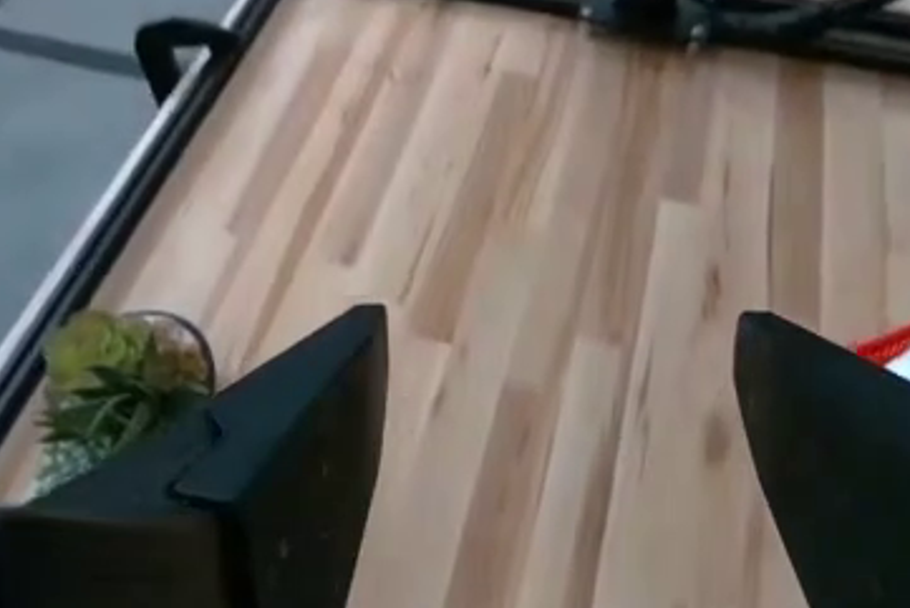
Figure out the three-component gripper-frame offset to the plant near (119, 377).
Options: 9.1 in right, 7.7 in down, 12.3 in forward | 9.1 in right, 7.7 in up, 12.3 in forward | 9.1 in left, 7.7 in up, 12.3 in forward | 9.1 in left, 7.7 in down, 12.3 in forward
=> 9.1 in left, 7.7 in down, 12.3 in forward
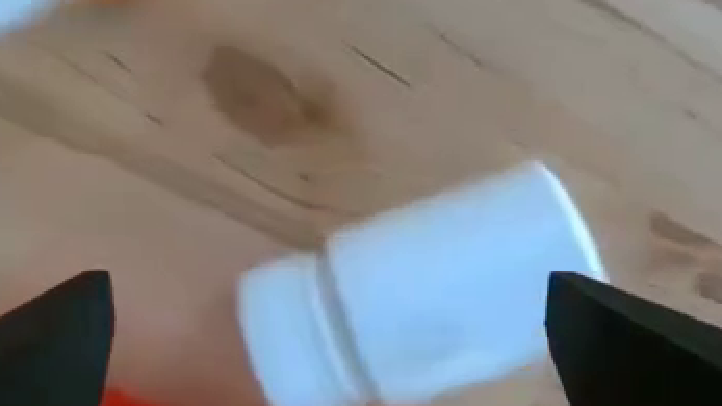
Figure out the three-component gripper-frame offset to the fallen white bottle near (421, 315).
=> 0.7 in right, 0.6 in down, 0.8 in forward
